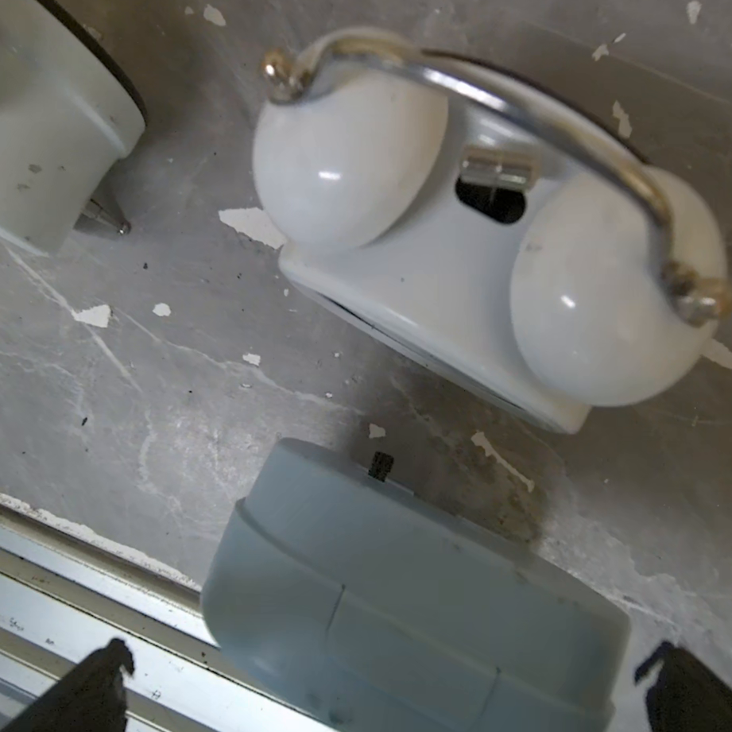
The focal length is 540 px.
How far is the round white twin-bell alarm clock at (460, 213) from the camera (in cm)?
8.3
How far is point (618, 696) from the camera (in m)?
0.18
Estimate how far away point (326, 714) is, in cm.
9.6
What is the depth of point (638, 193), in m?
0.08
